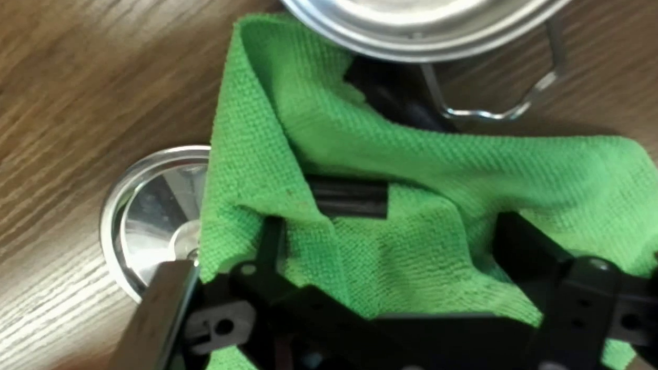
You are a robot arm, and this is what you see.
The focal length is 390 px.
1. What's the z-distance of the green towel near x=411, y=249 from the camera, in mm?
About 153 mm.
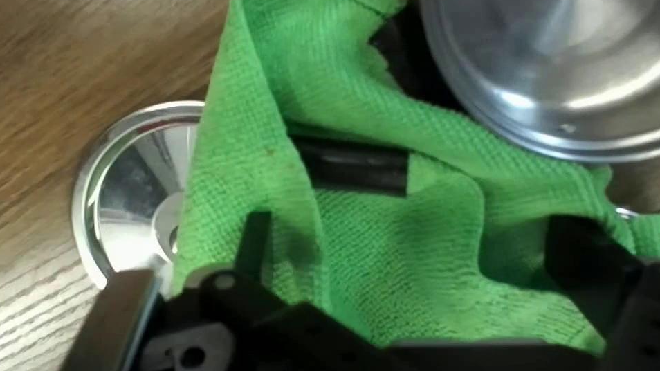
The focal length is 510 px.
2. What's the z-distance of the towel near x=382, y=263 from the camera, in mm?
About 162 mm.
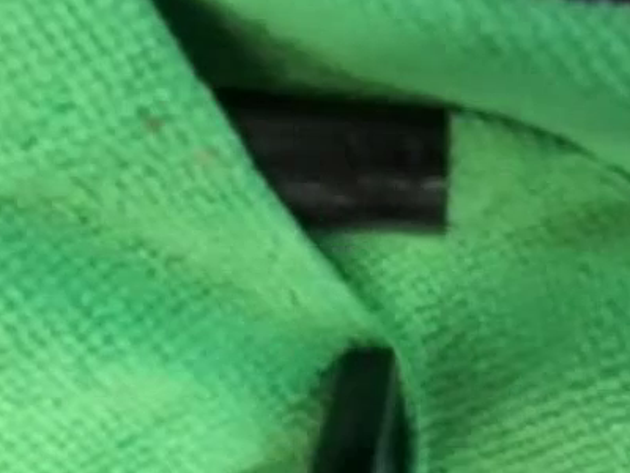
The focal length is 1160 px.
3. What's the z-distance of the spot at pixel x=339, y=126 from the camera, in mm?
About 139 mm.
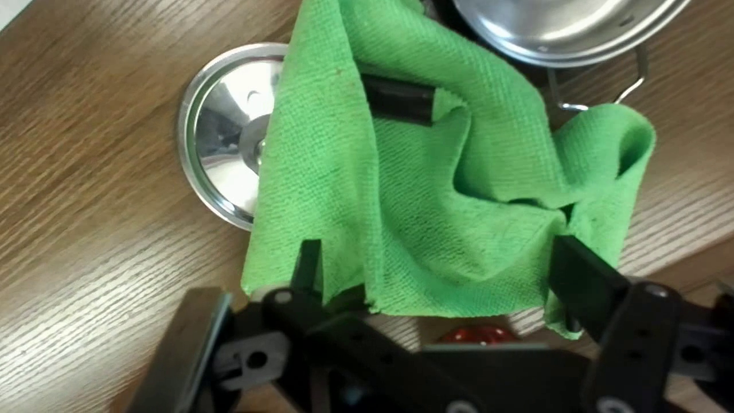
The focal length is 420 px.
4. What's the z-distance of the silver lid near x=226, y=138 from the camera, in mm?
About 206 mm.
